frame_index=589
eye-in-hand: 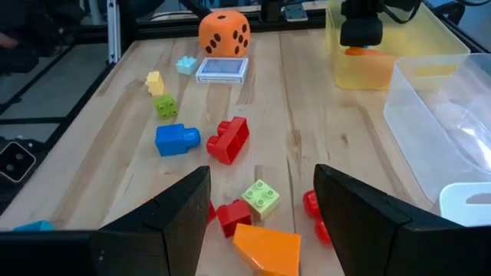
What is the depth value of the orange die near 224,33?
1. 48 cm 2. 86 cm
1. 48 cm
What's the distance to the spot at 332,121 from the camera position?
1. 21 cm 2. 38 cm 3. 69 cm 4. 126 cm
2. 38 cm
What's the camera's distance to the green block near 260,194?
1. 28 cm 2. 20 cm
1. 28 cm
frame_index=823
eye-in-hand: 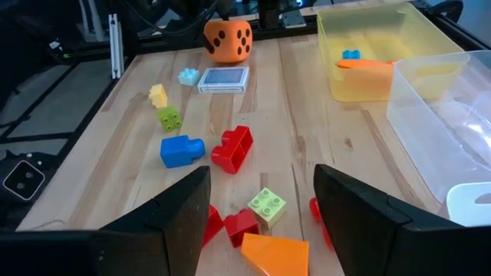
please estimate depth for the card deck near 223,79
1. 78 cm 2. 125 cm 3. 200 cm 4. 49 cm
4. 49 cm
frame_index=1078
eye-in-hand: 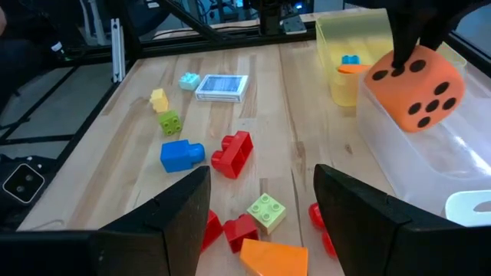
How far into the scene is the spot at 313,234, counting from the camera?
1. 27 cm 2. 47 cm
1. 27 cm
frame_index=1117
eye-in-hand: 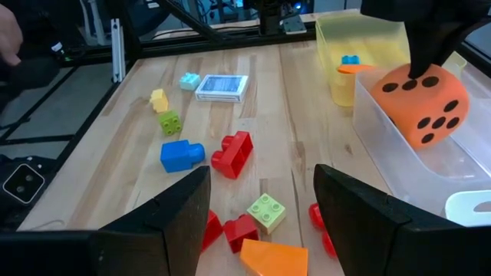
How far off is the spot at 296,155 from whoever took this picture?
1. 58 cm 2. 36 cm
2. 36 cm
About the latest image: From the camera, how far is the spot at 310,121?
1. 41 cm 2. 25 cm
1. 41 cm
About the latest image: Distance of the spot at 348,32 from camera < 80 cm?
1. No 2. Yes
2. Yes
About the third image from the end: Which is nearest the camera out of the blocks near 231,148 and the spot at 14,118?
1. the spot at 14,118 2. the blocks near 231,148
2. the blocks near 231,148
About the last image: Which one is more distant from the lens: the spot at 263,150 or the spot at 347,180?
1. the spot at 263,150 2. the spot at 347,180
1. the spot at 263,150
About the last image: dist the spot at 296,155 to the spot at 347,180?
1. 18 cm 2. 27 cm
2. 27 cm
